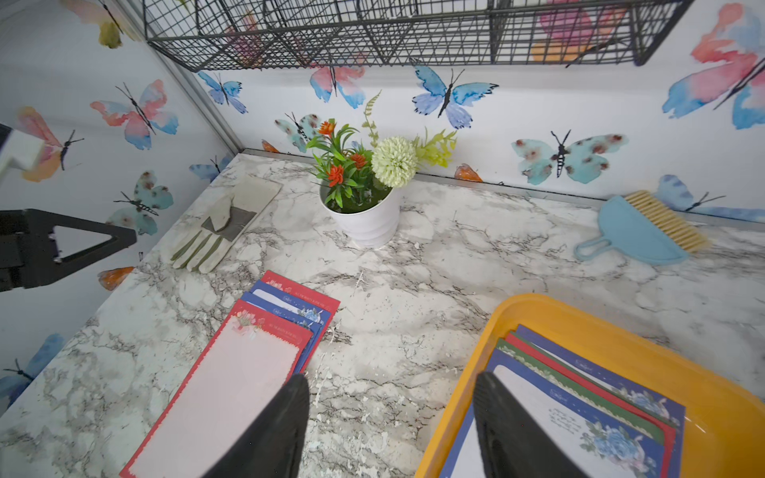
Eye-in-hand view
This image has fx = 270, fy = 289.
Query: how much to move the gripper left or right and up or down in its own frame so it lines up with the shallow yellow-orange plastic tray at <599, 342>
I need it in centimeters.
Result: Right 24.0 cm, then down 14.6 cm
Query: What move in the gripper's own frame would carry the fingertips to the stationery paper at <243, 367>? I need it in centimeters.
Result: Left 21.8 cm, then down 25.9 cm, then forward 21.8 cm
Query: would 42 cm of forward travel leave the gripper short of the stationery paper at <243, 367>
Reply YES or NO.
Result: NO
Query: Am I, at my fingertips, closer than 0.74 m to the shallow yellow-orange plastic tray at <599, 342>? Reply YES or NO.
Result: YES
